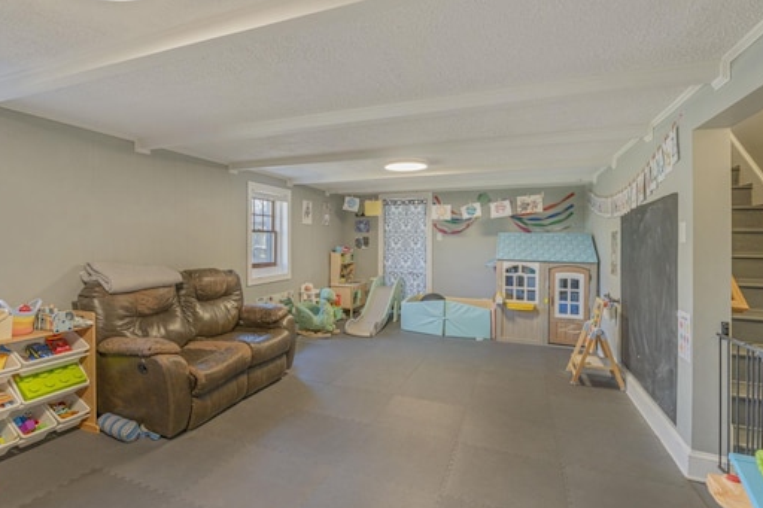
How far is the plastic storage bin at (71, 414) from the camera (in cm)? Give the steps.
Edge pixels: (53, 418), (86, 404)
Real size ≈ 27.0 cm
Size in pixels = sqrt((86 - 53)^2 + (418 - 404)^2) = 36 px
Focal length ≈ 390 px
Depth = focal length * real size / size in pixels = 390 * 27.0 / 36 = 292.5 cm
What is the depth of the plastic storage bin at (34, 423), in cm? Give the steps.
Edge pixels: (14, 429), (52, 415)
Real size ≈ 28.0 cm
Size in pixels = sqrt((52 - 14)^2 + (429 - 415)^2) = 40 px
Depth = focal length * real size / size in pixels = 390 * 28.0 / 40 = 273.0 cm
